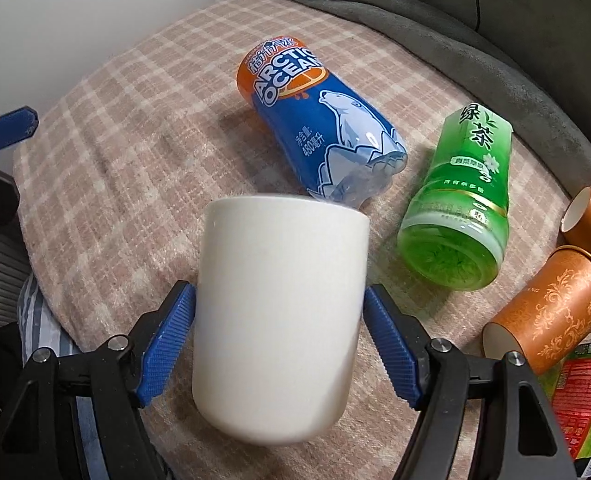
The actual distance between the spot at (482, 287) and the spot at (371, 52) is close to 251 millimeters.
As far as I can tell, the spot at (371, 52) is 246 millimeters from the camera.
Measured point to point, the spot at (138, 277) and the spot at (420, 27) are 355 millimeters apart.
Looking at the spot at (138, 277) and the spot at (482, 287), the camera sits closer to the spot at (482, 287).
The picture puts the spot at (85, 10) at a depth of 211 millimeters.
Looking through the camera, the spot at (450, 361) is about 68 millimeters away.
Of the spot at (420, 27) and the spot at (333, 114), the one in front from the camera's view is the spot at (333, 114).
